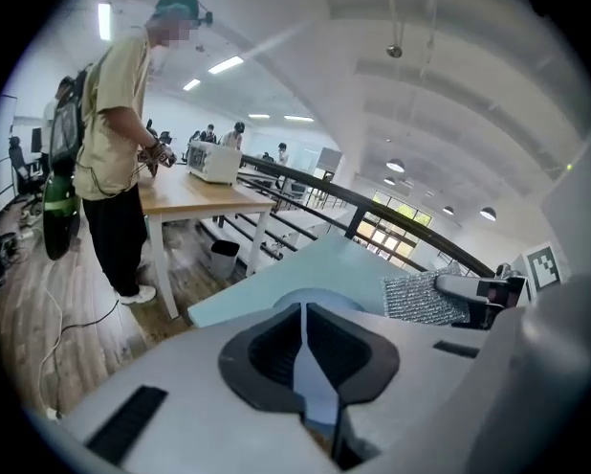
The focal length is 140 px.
Find the distance between point (200, 122) and the camera. Answer in centimeters. A rough figure will do. Spell it out. Three hundred sixty centimetres
Is it point (169, 267) or point (407, 136) that's closer to the camera? Point (169, 267)
How far away does point (406, 131) sit from the point where this was shot? Answer in centimeters. A rough figure will do. Spell it out. Two hundred ninety-three centimetres
If you measured straight from point (175, 246) to point (200, 122) with a ruler, what would you get? Answer in centimeters. A rough figure will do. Spell it out. Five hundred one centimetres
